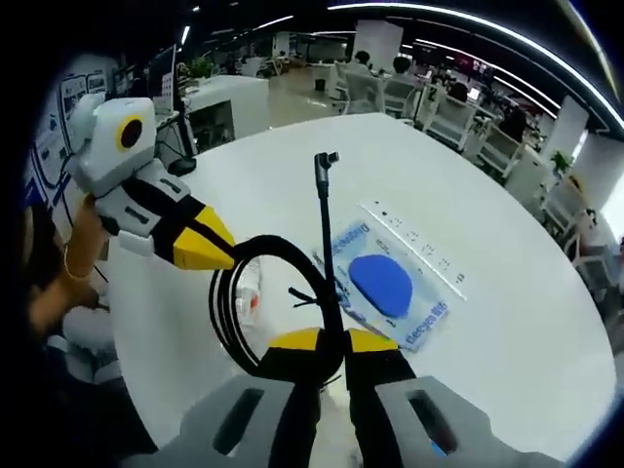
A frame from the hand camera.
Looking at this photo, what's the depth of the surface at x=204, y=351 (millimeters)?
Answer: About 211 mm
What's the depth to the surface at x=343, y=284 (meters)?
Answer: About 0.296 m
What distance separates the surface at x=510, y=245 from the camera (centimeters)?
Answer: About 39.9 cm
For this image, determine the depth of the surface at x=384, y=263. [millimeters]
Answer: About 312 mm
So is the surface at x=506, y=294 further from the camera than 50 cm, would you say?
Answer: No
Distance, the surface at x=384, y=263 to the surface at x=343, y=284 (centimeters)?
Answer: About 7.2 cm
